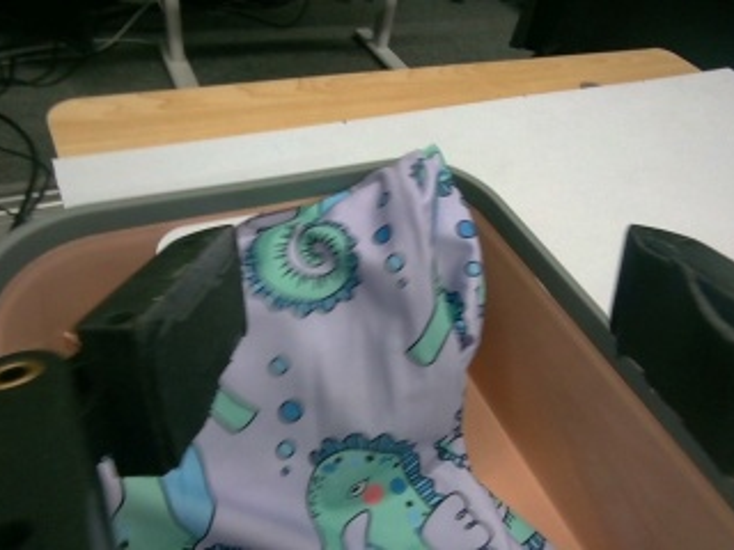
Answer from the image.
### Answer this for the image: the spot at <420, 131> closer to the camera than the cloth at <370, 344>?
no

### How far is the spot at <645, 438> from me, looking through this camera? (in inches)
approx. 6.7 inches

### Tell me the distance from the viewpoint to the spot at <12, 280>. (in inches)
approx. 6.8 inches

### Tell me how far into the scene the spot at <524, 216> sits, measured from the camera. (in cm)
approx. 35.8 centimetres

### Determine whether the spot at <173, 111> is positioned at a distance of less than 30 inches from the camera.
yes

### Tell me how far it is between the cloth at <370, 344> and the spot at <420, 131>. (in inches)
approx. 10.9 inches

